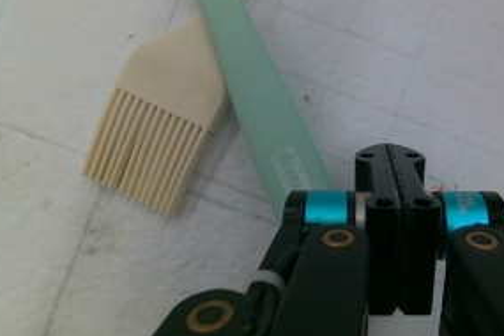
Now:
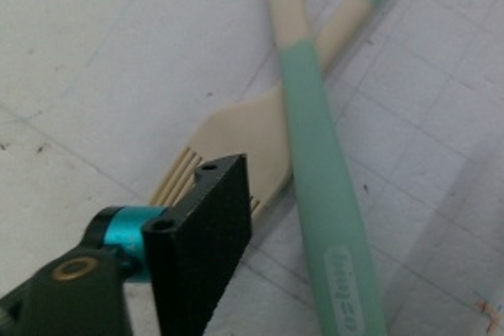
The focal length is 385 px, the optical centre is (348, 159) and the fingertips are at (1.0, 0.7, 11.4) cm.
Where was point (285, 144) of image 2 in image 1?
[216, 66]
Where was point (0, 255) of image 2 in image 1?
out of view
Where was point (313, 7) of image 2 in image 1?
out of view
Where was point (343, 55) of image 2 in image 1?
out of view
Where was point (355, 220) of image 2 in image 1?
[298, 123]
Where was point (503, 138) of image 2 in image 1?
[429, 26]
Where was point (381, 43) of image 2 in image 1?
out of view
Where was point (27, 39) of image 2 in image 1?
out of view
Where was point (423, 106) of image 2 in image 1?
[348, 10]
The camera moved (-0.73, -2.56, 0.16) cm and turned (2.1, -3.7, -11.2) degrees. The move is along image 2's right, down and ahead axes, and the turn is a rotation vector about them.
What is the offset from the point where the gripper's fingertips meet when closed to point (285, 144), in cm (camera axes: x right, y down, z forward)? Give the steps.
In image 1: (216, 66)
Lens distortion: small
Corrected for the turn = (216, 66) rotated by (-2.1, 3.7, 11.2) degrees = (263, 62)
Disparity in y = 62 - 144 = -82 px
Pixels from centre = 62 - 159 = -97 px
Depth = (focal length × move down - pixels from centre × move ahead) / disparity = (385 × (-2.56) - (-97) × 0.16) / (-82) = (-985.6 - (-15.52)) / (-82) = -970.08 / (-82) = 11.8 cm
Right of the camera = (x - centre x) × depth / focal length = (285 - 348) × 11.8 / 385 = -1.9 cm
Down from the camera = (y - centre y) × depth / focal length = (144 - 159) × 11.8 / 385 = -0.5 cm
Offset = (right, down, depth) - fingertips = (-1.9, -0.5, 11.8) - (1.0, 0.7, 11.4) = (-2.9, -1.2, 0.4) cm
Would closing now pinch that exact spot? maybe
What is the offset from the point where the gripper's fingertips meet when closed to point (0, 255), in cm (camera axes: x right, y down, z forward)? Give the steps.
In image 1: out of view, so can't triangulate
Estimated depth ≈ 12.3 cm
Right of the camera = (x - centre x) × depth / focal length = (0 - 348) × 12.3 / 385 = -11.1 cm
Down from the camera = (y - centre y) × depth / focal length = (255 - 159) × 12.3 / 385 = 3.1 cm
Offset = (right, down, depth) - fingertips = (-11.1, 3.1, 12.3) - (1.0, 0.7, 11.4) = (-12.1, 2.4, 0.9) cm
Would closing now pinch that exact spot? no
